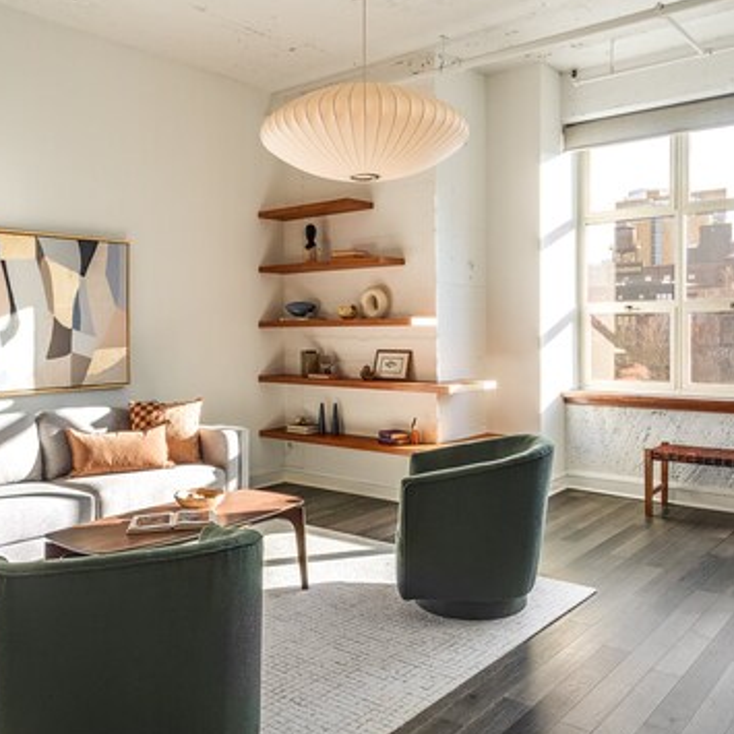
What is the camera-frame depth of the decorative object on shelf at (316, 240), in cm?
632.0
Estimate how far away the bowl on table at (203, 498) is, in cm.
383.8
